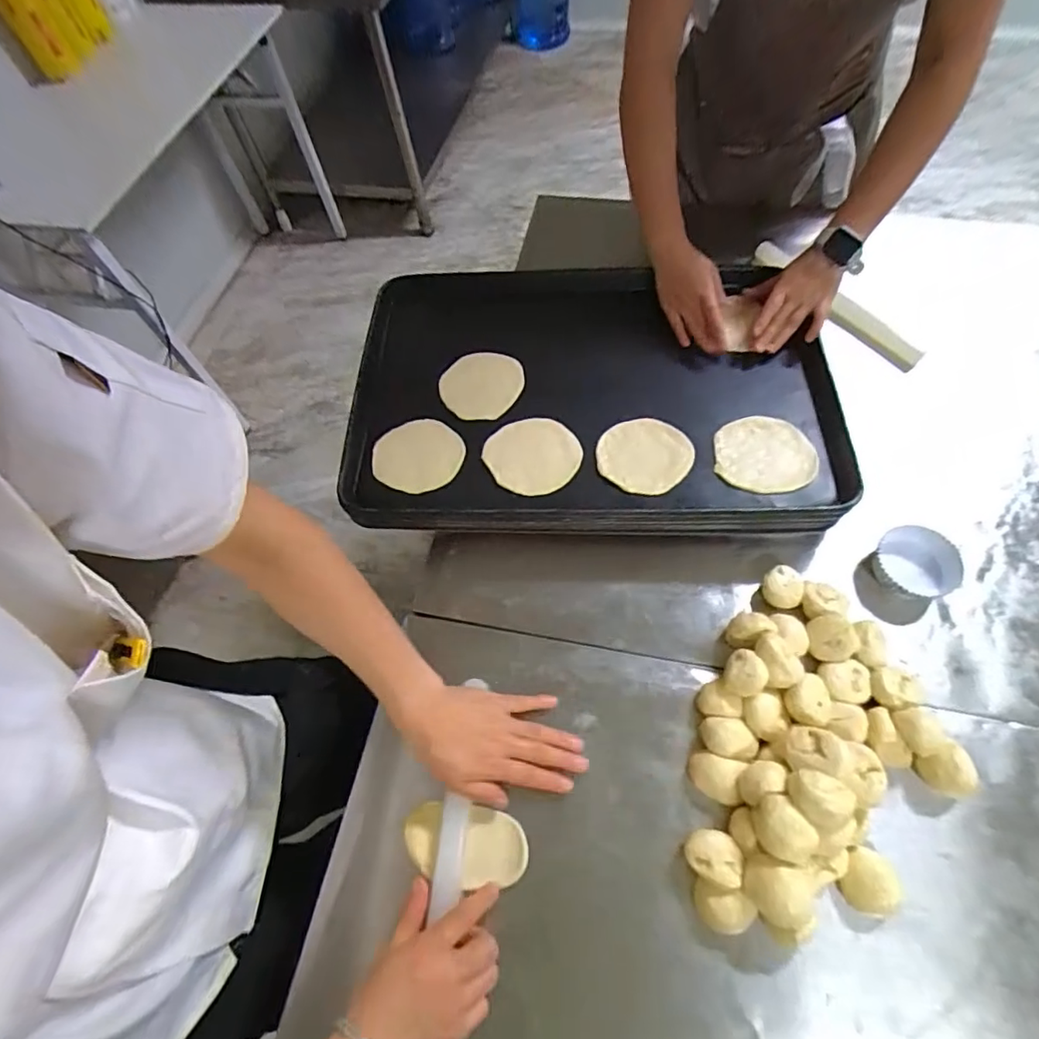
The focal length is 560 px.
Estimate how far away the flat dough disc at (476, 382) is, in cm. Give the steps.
Opposite edges: (437, 385), (524, 385)
Actual span across the line of sight ≈ 11.5 cm
Apparent span = 524 - 437 = 87 px
Distance = focal length * actual span / apparent span = 560 * 11.5 / 87 = 74.0 cm
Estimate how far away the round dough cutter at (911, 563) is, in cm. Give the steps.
Opposite edges: (869, 565), (963, 565)
Actual span across the line of sight ≈ 10.3 cm
Apparent span = 963 - 869 = 94 px
Distance = focal length * actual span / apparent span = 560 * 10.3 / 94 = 61.4 cm
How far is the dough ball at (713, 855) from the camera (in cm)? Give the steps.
Opposite edges: (715, 829), (715, 886)
Actual span across the line of sight ≈ 5.3 cm
Apparent span = 886 - 829 = 57 px
Distance = focal length * actual span / apparent span = 560 * 5.3 / 57 = 52.1 cm
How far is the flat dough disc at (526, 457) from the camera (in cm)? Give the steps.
Opposite edges: (481, 456), (583, 456)
Actual span across the line of sight ≈ 12.5 cm
Apparent span = 583 - 481 = 102 px
Distance = focal length * actual span / apparent span = 560 * 12.5 / 102 = 68.6 cm
